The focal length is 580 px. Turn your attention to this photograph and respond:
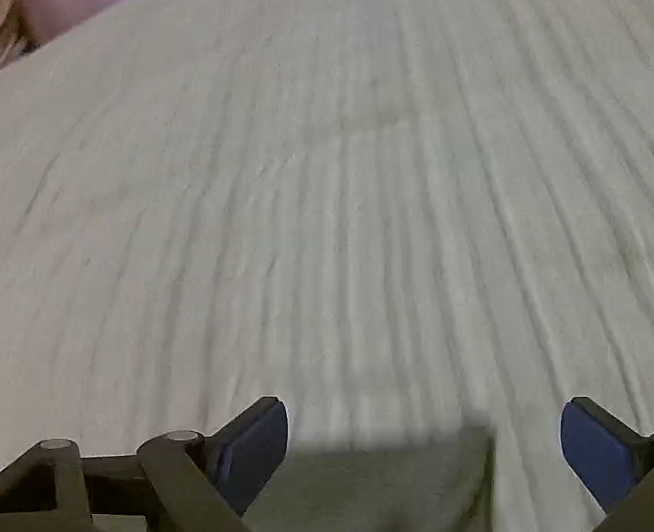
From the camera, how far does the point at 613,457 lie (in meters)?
0.090

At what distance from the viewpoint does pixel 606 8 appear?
0.289 meters

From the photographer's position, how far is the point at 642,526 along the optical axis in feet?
0.201

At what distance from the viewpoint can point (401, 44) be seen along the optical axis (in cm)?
34.8

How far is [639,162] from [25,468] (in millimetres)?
229

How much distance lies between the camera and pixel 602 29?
0.277 m

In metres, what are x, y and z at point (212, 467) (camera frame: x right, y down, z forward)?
(-0.020, 0.033, 0.092)

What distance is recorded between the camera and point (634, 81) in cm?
24.0

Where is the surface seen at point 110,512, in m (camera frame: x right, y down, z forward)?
(-0.036, 0.039, 0.083)

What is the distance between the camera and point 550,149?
234 mm

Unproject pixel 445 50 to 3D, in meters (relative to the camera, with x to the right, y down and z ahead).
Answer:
(0.068, -0.129, 0.323)

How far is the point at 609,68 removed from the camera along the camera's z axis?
0.832ft

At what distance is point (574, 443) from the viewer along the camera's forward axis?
106 mm
